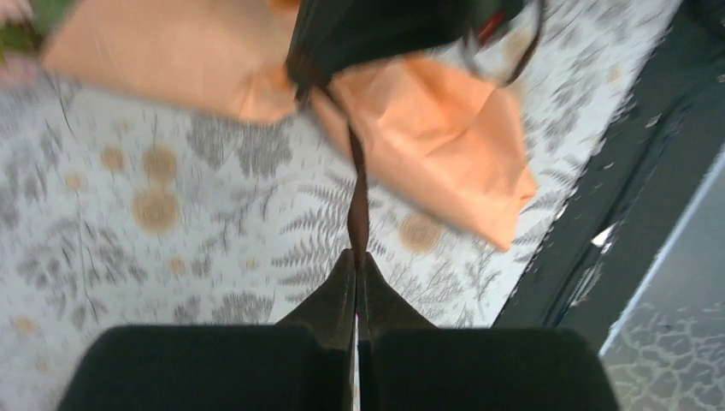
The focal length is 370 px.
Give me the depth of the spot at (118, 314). 32.9cm
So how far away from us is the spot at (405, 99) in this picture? 26.6cm
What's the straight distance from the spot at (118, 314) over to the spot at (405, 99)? 31.3cm
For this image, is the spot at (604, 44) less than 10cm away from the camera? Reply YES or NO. NO
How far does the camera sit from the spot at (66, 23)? 21.8cm
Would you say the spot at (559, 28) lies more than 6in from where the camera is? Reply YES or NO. YES
